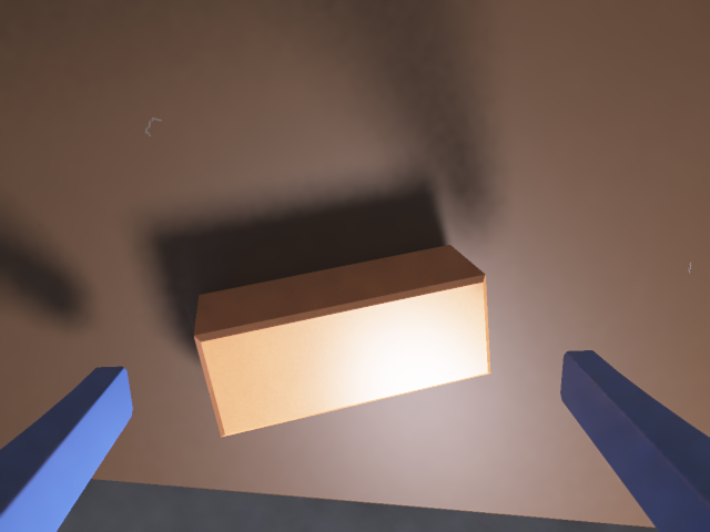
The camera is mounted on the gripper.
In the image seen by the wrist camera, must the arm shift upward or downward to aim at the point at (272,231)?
up
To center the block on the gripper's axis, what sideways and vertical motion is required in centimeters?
left by 0 cm, up by 1 cm
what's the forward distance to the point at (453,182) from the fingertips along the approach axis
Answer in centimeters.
3 cm
